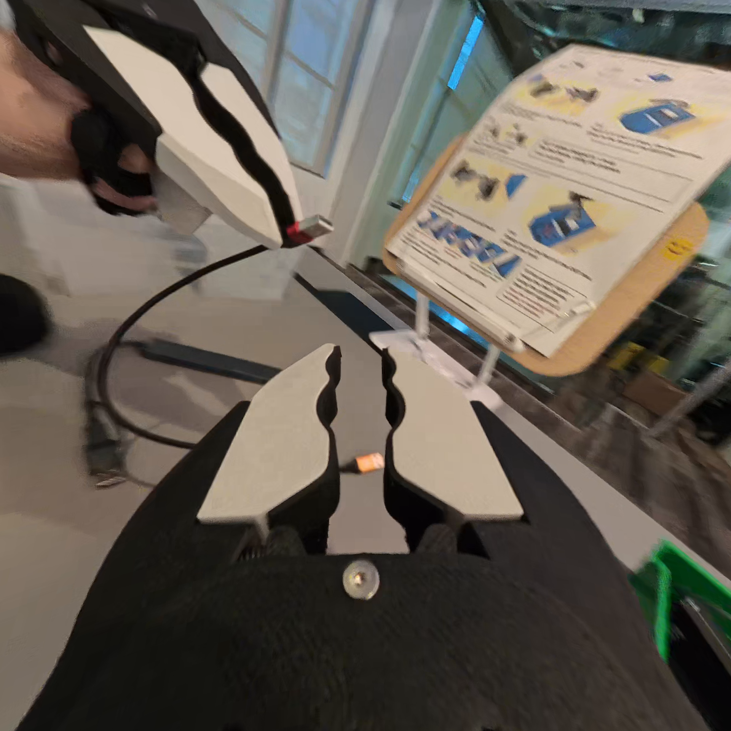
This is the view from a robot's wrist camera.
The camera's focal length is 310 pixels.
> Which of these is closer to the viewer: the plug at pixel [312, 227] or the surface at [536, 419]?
It looks like the plug at pixel [312, 227] is nearer.
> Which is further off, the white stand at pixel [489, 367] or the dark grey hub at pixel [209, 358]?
The white stand.
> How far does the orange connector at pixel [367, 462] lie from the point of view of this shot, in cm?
Roughly 30.1 cm from the viewpoint.
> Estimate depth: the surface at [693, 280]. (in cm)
430.8 cm.
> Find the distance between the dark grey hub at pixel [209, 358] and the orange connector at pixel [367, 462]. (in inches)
About 8.0 in, straight-line.
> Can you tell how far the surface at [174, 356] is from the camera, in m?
Close to 0.313 m.
